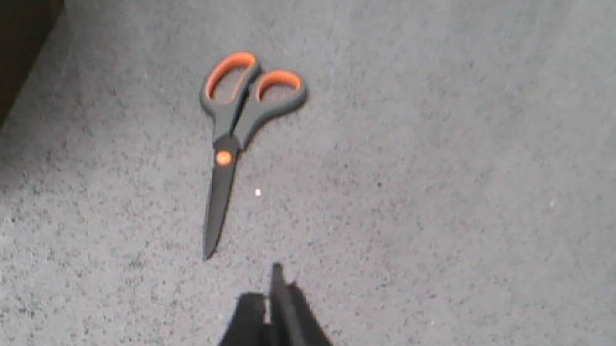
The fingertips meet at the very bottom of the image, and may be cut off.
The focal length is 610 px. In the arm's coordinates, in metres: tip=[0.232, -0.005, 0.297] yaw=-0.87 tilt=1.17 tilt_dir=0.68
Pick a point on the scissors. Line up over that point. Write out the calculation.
Scissors: pixel (246, 110)
Going straight down, the gripper lands: below the picture
Offset right in the picture ≈ -0.010 m
Offset up in the picture ≈ 0.287 m
Picture right, in the arm's axes = (cos(yaw), sin(yaw)) = (cos(-0.87), sin(-0.87)) = (0.645, -0.764)
Picture up, in the arm's axes = (-sin(yaw), cos(yaw)) = (0.764, 0.645)
Move = offset right * picture right + offset up * picture up = -0.010 * (0.645, -0.764) + 0.287 * (0.764, 0.645) = (0.213, 0.193) m
New position = tip + move = (0.232, -0.005) + (0.213, 0.193) = (0.445, 0.188) m
Length of the move = sqrt(0.213^2 + 0.193^2) = 0.287 m
Already lined up (within 0.02 m)? 0.287 >= 0.02, so no
